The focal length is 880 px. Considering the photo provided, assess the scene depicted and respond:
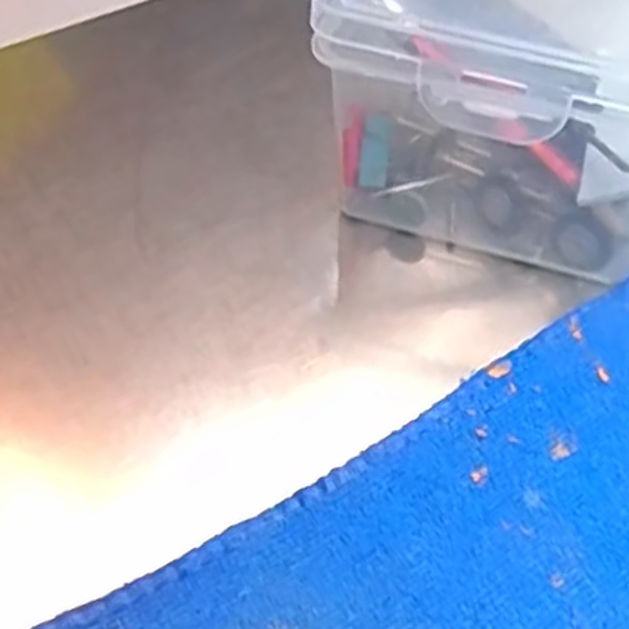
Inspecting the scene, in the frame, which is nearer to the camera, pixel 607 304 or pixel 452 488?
pixel 452 488

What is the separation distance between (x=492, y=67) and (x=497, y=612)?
10.9cm

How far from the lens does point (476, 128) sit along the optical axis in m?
0.19

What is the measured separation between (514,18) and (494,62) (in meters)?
0.02

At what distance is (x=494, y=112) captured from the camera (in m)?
0.19

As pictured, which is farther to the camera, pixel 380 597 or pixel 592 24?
pixel 592 24

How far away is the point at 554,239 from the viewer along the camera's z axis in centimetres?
22.1

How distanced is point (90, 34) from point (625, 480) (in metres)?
0.23

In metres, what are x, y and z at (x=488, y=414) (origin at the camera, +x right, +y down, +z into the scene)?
(0.038, 0.022, 0.196)

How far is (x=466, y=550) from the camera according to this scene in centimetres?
17.7

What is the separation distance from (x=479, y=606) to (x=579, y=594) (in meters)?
0.02

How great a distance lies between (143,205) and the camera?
9.78 inches

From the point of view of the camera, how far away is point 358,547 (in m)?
0.18

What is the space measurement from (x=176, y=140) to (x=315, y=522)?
0.434 ft

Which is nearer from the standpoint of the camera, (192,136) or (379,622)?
(379,622)

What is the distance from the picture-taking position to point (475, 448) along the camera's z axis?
191 mm

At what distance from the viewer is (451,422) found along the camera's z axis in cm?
19.4

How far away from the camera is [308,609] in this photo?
0.562ft

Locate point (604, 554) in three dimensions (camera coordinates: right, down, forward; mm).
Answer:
(57, 47, 175)

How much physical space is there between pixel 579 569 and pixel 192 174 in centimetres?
15.0

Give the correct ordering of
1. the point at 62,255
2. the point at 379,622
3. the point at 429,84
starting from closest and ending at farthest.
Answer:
the point at 379,622
the point at 429,84
the point at 62,255

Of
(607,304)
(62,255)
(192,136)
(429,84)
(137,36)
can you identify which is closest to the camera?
(429,84)

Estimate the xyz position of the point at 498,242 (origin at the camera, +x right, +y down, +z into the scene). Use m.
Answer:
(0.048, -0.019, 0.230)
